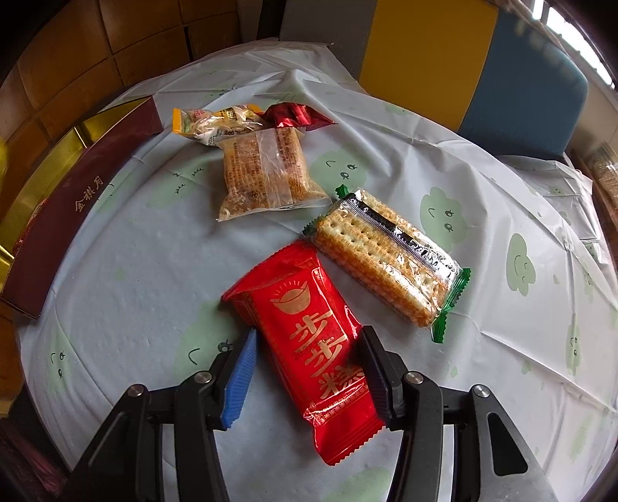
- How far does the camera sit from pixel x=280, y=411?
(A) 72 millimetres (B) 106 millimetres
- B
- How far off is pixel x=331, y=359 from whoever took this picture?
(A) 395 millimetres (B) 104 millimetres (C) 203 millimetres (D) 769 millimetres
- B
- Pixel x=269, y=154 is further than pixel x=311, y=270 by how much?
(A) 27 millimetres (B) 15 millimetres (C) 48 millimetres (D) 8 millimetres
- A
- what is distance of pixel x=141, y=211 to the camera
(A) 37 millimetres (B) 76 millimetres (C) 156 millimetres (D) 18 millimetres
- C
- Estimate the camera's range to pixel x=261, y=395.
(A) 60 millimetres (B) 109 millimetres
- B
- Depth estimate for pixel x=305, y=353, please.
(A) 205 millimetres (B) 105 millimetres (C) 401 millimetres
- B
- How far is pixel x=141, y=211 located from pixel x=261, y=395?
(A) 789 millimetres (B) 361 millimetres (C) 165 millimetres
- C
